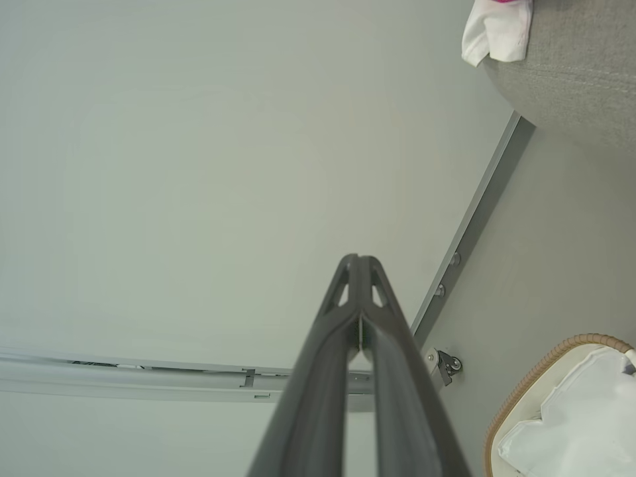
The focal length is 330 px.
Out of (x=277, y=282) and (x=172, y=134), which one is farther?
(x=277, y=282)

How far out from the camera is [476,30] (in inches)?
10.35

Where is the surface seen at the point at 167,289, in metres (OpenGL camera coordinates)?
(-0.323, -0.111, -0.728)

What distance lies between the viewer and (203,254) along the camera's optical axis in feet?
2.293

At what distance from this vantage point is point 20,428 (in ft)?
2.001

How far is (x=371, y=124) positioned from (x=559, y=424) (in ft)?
1.785

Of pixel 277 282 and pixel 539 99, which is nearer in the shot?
pixel 539 99

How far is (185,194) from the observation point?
0.631 m

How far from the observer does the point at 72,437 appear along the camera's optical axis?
0.620 m

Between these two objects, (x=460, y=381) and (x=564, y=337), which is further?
(x=460, y=381)

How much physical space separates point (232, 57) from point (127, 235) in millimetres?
389

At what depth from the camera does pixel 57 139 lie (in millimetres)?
556

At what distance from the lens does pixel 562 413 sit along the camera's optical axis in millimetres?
384

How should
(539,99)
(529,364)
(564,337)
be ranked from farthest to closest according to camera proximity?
(529,364) > (564,337) > (539,99)

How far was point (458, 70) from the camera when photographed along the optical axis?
546mm

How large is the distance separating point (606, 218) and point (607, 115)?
14.87 inches

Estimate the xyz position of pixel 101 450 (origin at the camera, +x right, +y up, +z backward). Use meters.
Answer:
(-0.400, -0.391, -0.614)

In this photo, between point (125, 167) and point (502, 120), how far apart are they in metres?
0.700

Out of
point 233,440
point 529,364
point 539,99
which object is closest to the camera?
point 539,99

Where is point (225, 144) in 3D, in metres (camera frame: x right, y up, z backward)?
(-0.163, 0.167, -0.594)

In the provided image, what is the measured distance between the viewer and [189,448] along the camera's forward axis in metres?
0.651

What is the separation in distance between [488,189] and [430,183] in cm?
17.0

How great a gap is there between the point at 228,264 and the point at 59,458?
448 mm
